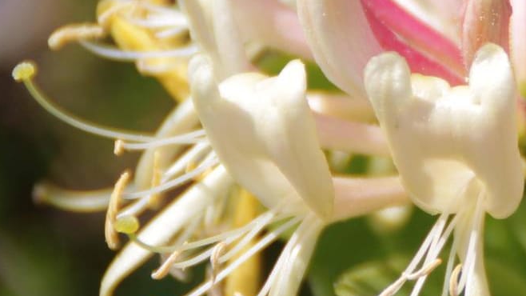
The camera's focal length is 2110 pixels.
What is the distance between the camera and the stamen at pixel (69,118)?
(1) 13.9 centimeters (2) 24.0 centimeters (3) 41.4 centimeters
1
